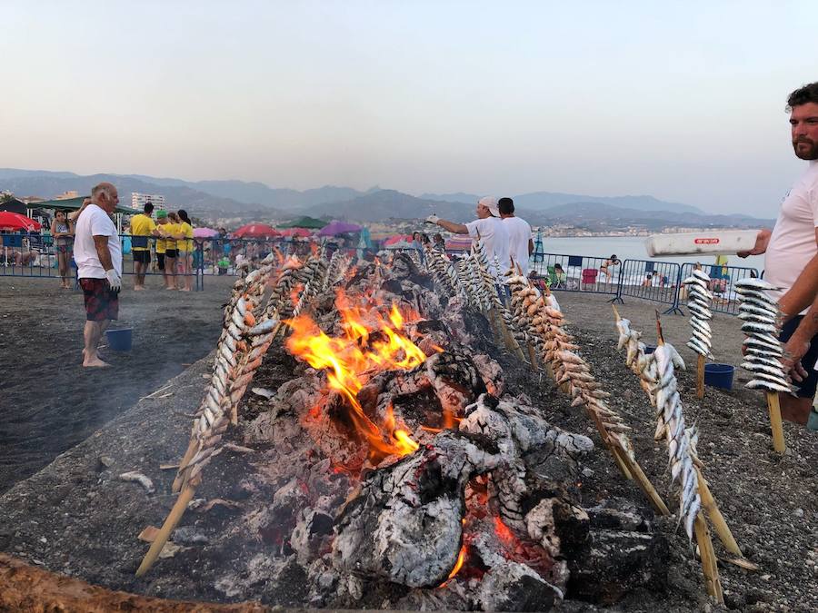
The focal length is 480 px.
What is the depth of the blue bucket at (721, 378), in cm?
563.3
